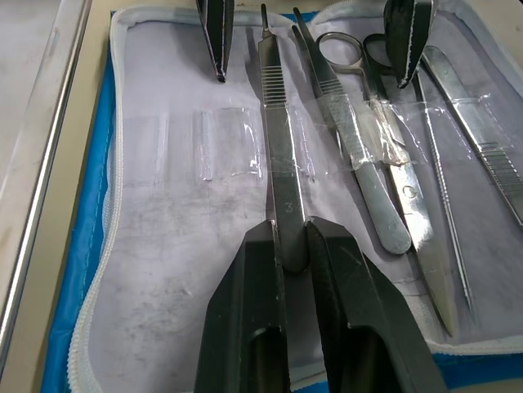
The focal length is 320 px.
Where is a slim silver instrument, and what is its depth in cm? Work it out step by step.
Location: (282, 165)
Endpoints: (267, 139), (293, 137)
Size in pixels = sqrt((293 - 267)**2 + (139 - 137)**2) = 26 px
Actual size ~ 1.0 cm
Distance from the camera = focal length * actual size / size in pixels = 320 * 1.0 / 26 = 12.3 cm
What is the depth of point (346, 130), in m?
0.127
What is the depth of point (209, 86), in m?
0.138
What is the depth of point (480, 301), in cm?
9.6
